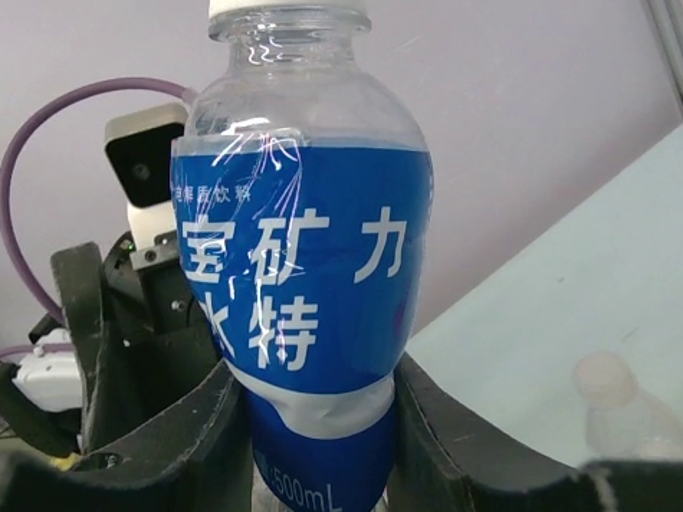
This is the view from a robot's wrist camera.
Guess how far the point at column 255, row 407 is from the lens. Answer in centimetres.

11.3 centimetres.

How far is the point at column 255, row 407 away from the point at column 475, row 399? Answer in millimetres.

600 millimetres.

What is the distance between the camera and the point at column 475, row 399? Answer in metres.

0.668 metres.

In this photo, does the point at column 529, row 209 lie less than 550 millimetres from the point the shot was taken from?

Nope.

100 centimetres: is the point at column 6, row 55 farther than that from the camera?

Nope.

